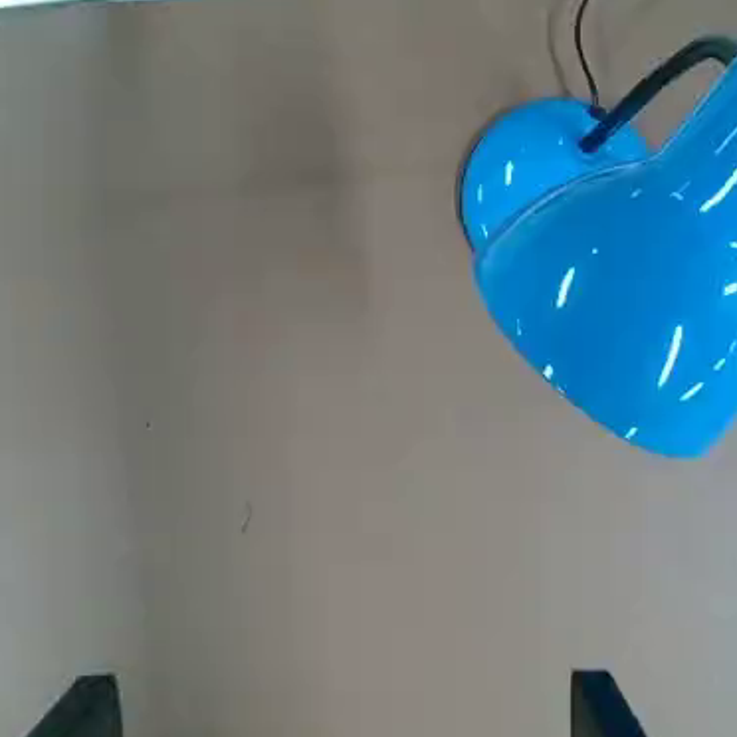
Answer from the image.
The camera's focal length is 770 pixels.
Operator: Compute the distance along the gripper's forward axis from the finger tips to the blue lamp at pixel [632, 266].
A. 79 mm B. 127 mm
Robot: A. 79 mm
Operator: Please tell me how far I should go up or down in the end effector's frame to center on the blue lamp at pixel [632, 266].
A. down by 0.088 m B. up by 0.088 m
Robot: B. up by 0.088 m
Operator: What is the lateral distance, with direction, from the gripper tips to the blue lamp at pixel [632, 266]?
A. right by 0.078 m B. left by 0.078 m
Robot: A. right by 0.078 m
